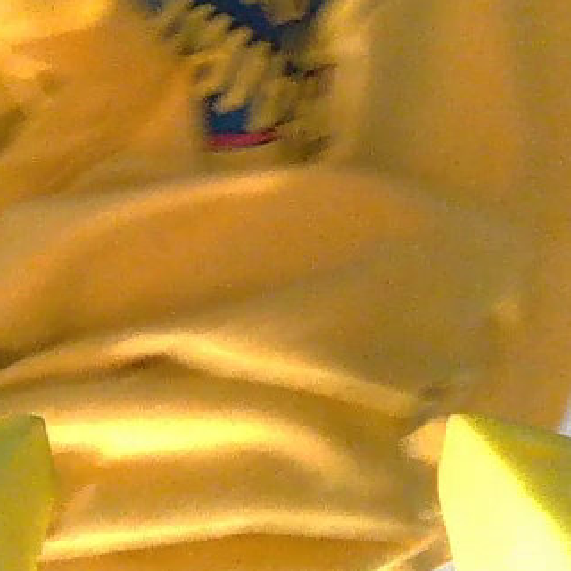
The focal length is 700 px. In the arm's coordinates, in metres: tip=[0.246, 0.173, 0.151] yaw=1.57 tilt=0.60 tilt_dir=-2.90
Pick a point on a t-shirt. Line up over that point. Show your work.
T-shirt: pixel (232, 273)
Going straight down, the gripper lands at: (290, 381)
Gap right in the image ≈ -0.015 m
Gap up in the image ≈ 0.024 m
Image right, in the arm's axes = (cos(yaw), sin(yaw)) = (cos(1.57), sin(1.57)) = (0.001, 1.000)
Image up, in the arm's axes = (-sin(yaw), cos(yaw)) = (-1.000, 0.001)
Move = gap right × image right + gap up × image up = -0.015 × (0.001, 1.000) + 0.024 × (-1.000, 0.001) = (-0.024, -0.015) m
Goal = tip + move = (0.246, 0.173) + (-0.024, -0.015) = (0.222, 0.158) m
Length of the move = √((-0.024)² + (-0.015)²) = 0.028 m
Lined up before the move (within 0.02 m)? 0.028 ≥ 0.02, so no
